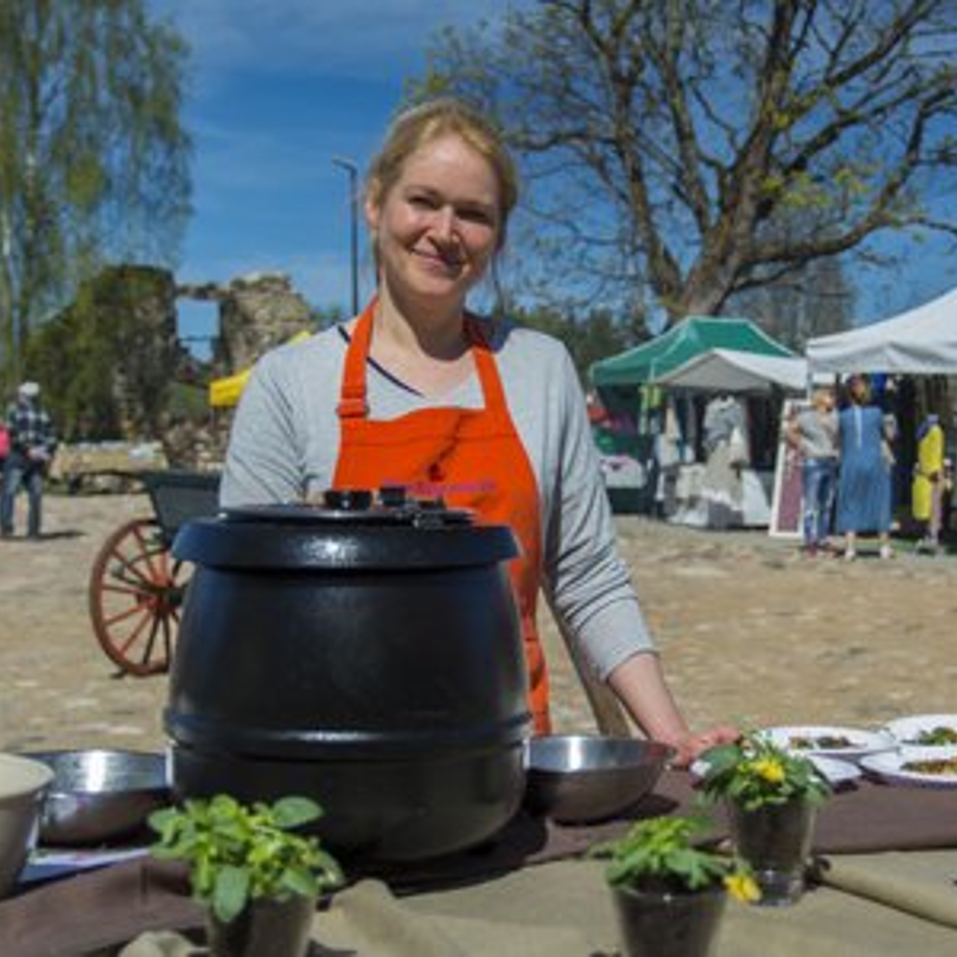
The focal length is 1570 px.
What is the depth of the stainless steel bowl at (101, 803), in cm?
157.4
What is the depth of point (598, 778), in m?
1.663
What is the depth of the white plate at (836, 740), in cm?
221.7
